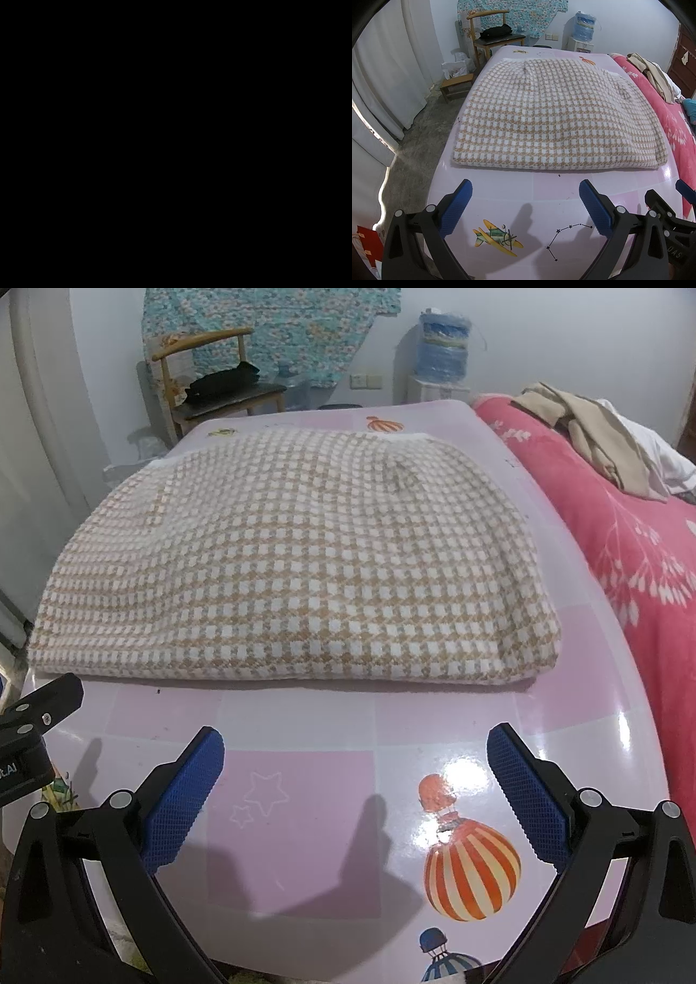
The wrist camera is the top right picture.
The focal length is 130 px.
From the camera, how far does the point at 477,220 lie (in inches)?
5.79

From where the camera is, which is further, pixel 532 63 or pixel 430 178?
pixel 430 178

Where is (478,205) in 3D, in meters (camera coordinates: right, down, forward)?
(-0.062, 0.081, 0.158)

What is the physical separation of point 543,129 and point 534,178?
2.87 inches

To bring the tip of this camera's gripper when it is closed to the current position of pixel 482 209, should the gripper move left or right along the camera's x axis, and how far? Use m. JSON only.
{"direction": "left", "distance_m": 0.055}

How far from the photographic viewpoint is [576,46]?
1138 millimetres

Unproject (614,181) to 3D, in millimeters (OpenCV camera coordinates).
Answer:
(146, 58, 170)

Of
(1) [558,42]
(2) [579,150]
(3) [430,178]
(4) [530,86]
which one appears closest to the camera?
(2) [579,150]

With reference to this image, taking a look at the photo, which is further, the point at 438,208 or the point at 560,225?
the point at 560,225

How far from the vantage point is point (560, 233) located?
136mm

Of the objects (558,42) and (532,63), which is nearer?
(532,63)

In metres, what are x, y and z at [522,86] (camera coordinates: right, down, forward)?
(-0.003, -0.110, 0.234)

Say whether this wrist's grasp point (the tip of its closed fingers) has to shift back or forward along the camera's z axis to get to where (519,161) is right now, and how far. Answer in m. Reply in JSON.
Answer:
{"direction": "forward", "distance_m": 0.048}

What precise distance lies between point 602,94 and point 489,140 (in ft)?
0.693

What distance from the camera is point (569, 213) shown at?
15.0 centimetres

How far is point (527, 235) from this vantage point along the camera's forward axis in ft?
0.448

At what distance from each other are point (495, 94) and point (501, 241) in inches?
8.76

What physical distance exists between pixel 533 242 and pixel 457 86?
1179 millimetres

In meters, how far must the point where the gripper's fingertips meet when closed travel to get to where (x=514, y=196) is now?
0.050

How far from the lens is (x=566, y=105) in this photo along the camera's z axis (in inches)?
7.74

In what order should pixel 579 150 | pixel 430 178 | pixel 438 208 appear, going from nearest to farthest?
1. pixel 438 208
2. pixel 579 150
3. pixel 430 178

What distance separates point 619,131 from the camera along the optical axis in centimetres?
17.1

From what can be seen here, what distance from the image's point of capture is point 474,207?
157 millimetres

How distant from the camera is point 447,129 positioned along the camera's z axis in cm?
81.6

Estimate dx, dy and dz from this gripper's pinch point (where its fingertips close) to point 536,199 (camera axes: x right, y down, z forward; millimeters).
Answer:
(16, 36, 32)

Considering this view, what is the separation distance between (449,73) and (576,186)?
4.776 feet

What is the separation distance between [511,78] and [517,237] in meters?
0.271
